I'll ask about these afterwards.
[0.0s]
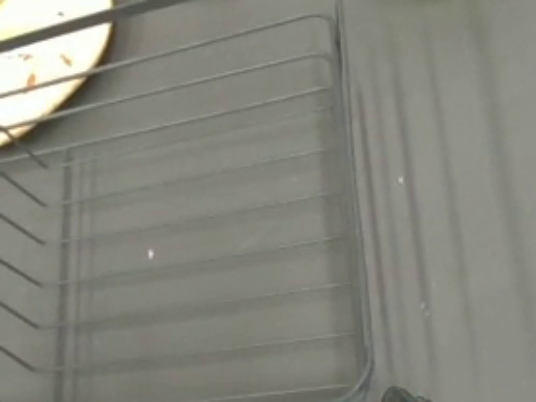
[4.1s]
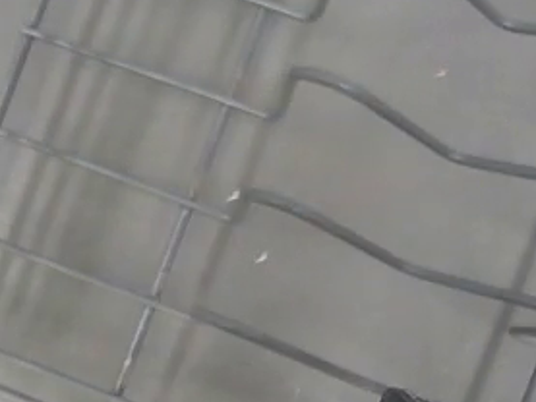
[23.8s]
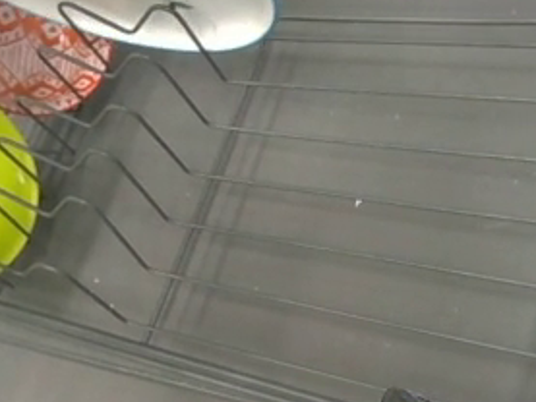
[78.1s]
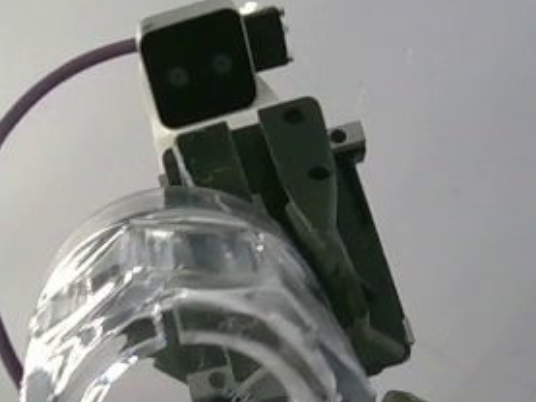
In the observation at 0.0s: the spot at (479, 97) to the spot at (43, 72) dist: 32.3 centimeters
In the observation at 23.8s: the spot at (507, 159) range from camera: 38.9 centimeters
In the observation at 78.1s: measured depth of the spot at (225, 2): 30.9 centimeters
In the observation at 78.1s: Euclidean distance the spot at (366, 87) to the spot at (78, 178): 29.6 centimeters
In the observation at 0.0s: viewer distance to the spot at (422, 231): 46.9 centimeters
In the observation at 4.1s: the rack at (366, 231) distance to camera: 24.1 centimeters
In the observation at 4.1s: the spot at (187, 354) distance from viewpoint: 23.4 centimeters
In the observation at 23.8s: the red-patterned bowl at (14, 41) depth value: 45.5 centimeters
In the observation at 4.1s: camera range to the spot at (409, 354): 23.8 centimeters
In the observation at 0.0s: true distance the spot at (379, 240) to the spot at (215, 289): 10.6 centimeters
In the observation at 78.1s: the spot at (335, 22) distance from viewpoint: 71.3 centimeters
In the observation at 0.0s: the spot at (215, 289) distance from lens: 48.6 centimeters
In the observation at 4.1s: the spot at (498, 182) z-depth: 24.5 centimeters
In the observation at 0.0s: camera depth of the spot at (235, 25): 57.8 centimeters
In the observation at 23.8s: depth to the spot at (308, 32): 46.9 centimeters
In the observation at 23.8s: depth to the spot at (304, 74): 45.6 centimeters
